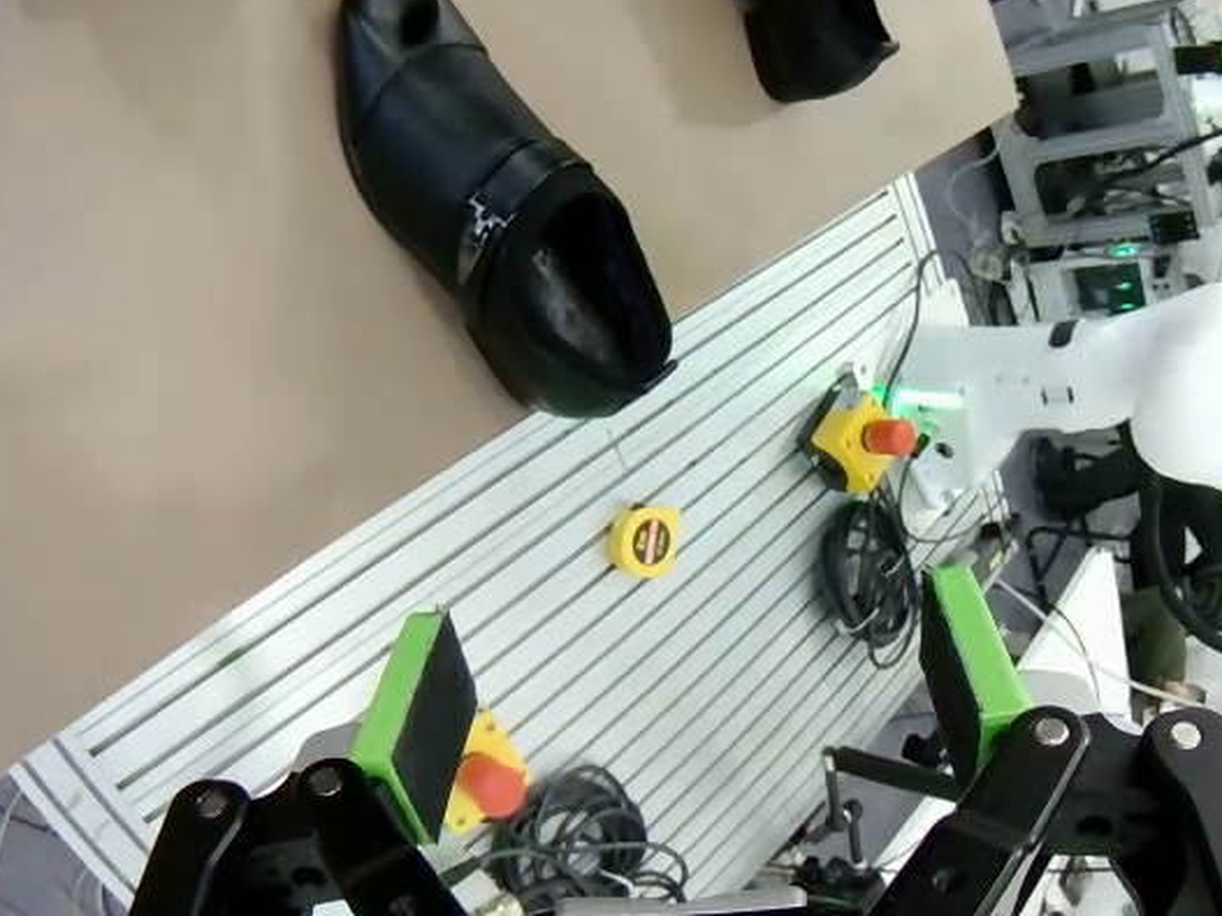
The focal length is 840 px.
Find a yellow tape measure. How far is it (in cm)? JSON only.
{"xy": [643, 539], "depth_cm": 68.9}
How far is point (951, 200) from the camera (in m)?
2.553
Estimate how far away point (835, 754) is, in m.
0.682
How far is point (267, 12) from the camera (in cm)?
37.2
